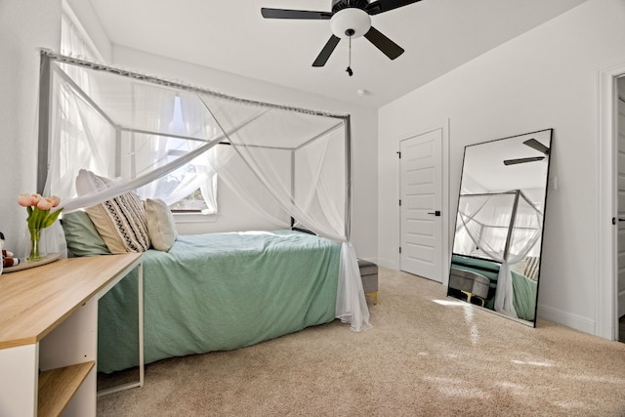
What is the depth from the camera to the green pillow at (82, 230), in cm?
156.5
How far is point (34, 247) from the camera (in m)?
1.258
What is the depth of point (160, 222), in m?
1.899
